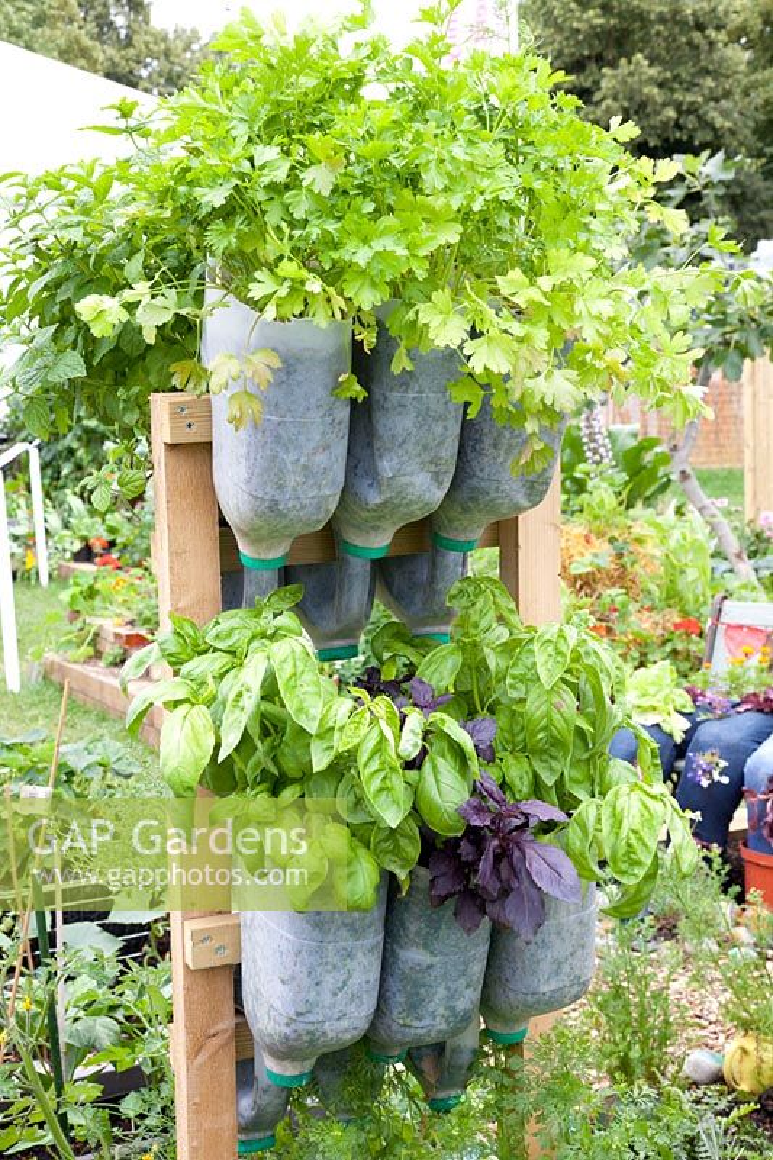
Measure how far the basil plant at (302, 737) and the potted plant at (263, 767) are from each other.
0.04 m

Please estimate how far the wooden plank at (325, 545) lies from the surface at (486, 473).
0.17 m

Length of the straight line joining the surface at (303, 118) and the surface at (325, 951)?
0.59 m

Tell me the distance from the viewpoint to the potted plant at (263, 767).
1.42 m

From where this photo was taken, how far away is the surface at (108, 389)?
1.56 m

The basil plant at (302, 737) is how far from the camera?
1.40 m

